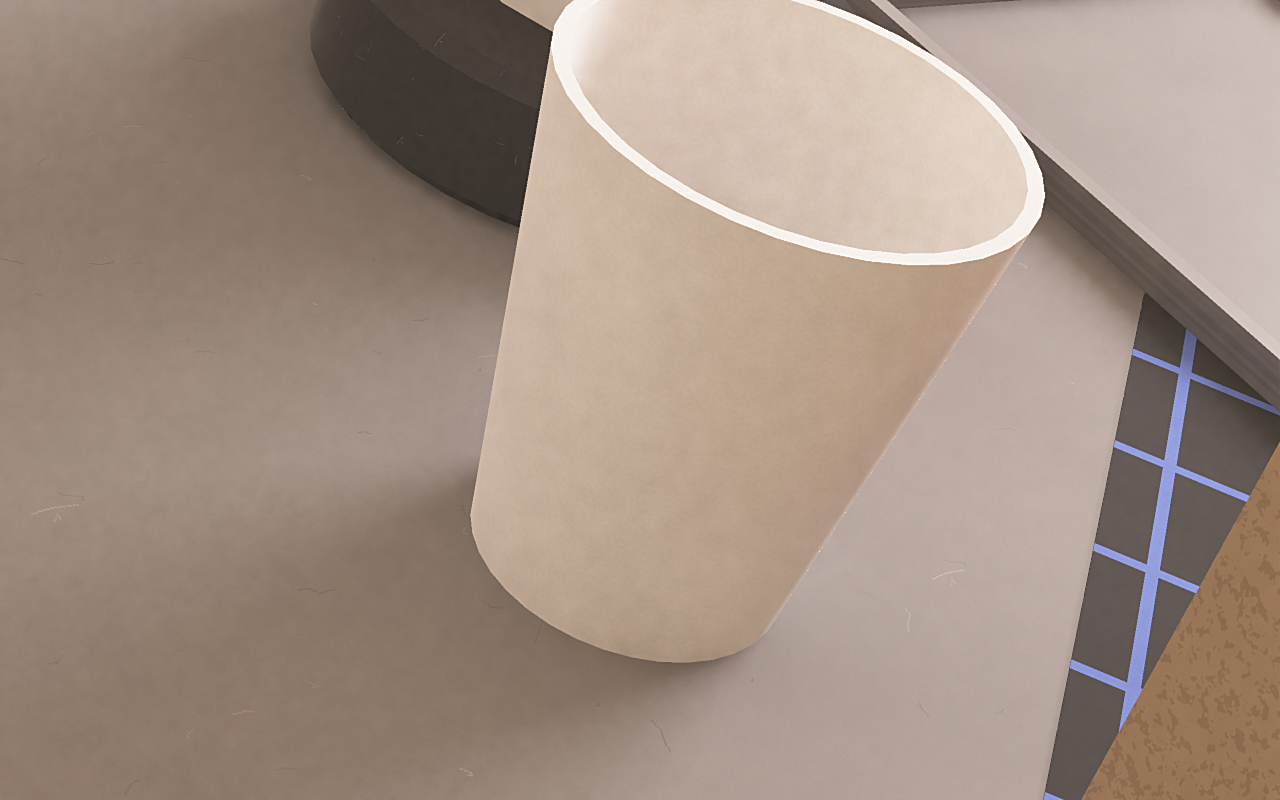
Which is nearer to us in this shot, the cup seen at column 716, row 324 or the spot at column 394, row 168? Going with the cup seen at column 716, row 324.
What's the straight distance from the spot at column 590, row 178 over to the cup seen at column 716, row 324? A rough figure will do. I'd say 3 cm.
Hey, which is nearer the camera, the spot at column 728, row 797 or the spot at column 1183, row 593? I'd say the spot at column 728, row 797.
Tell me the distance from the viewpoint to the spot at column 590, row 178. A rough figure will do. 44 cm.
Give the depth of the spot at column 774, row 123 relative to the camera. A rough figure will do. Roughly 50 cm from the viewpoint.
Could you check if the spot at column 687, row 635 is closer to the camera than 90 cm? Yes
How far apart are the spot at column 687, row 635 and the spot at column 774, row 123 in real space, point to point? A rough figure will do. 10 cm
